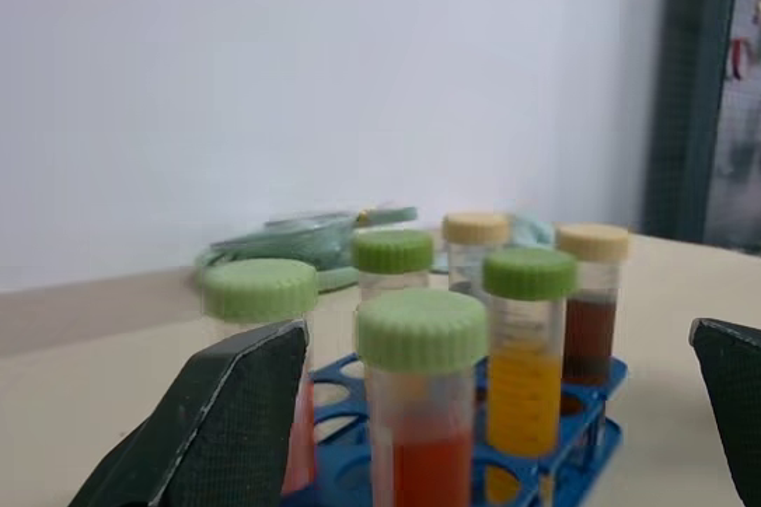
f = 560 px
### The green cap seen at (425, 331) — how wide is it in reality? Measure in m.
0.033 m.

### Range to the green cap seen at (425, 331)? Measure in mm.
133 mm.

